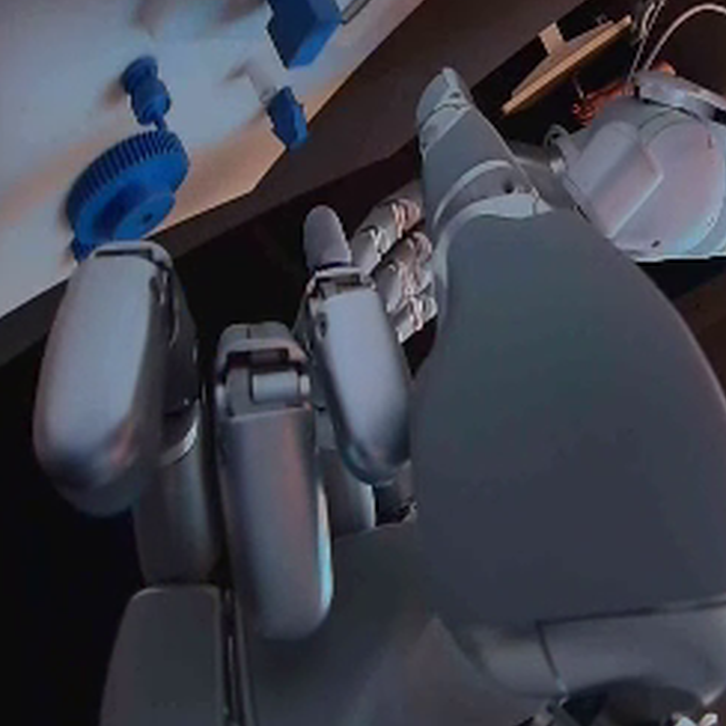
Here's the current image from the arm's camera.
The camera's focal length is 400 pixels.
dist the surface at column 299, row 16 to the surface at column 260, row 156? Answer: Looks like 197 mm.
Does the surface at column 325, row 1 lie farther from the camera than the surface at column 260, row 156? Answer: No
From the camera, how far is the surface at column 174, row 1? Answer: The camera is 93 mm from the surface at column 174, row 1.
